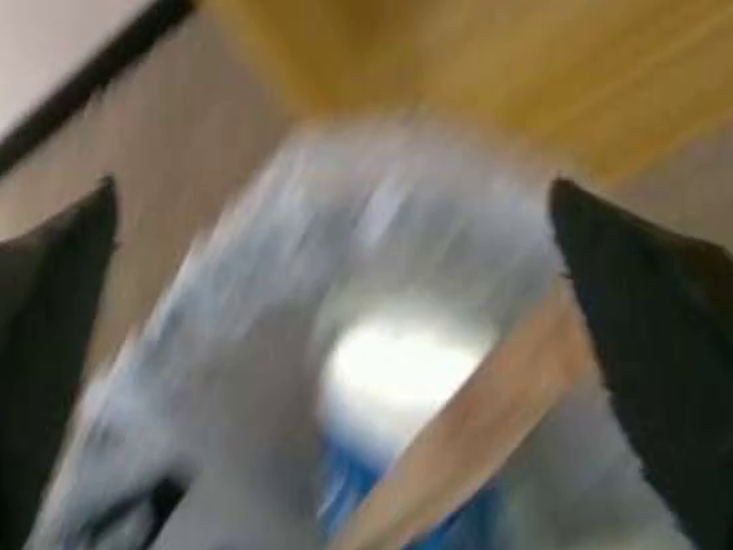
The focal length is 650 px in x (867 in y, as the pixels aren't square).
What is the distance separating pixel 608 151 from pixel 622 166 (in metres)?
0.017

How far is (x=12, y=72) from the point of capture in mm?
916

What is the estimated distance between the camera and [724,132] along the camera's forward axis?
0.512 m

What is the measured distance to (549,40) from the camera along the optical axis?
0.533 meters

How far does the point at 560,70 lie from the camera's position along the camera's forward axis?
521 millimetres

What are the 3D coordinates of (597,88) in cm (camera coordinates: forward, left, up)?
(50.1, -17.0, 10.5)

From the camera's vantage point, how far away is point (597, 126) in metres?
0.493

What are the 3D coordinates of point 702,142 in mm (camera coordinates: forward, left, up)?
(508, -247, 75)

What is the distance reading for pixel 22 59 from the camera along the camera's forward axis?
2.970 feet

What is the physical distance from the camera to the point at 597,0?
20.61 inches

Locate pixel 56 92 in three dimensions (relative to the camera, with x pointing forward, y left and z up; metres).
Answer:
(0.950, 0.480, 0.211)

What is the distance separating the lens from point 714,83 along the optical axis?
0.485 m

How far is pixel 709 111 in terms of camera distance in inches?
19.48
